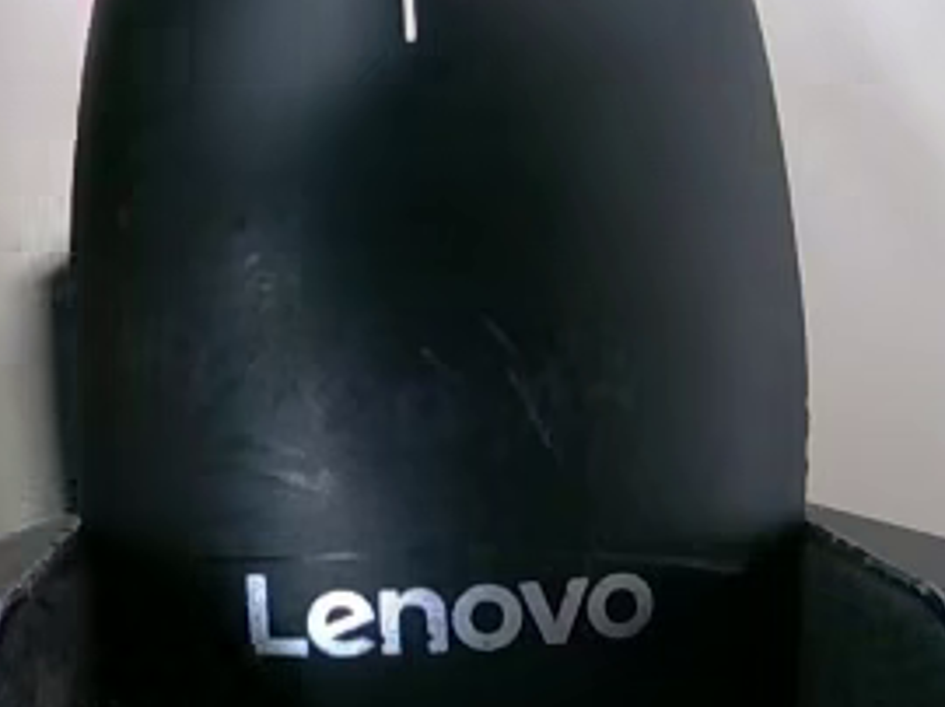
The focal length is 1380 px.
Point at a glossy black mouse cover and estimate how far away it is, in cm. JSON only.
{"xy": [446, 344], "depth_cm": 8.7}
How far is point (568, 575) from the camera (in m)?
0.085
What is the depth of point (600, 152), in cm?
9.1
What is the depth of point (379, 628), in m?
0.085
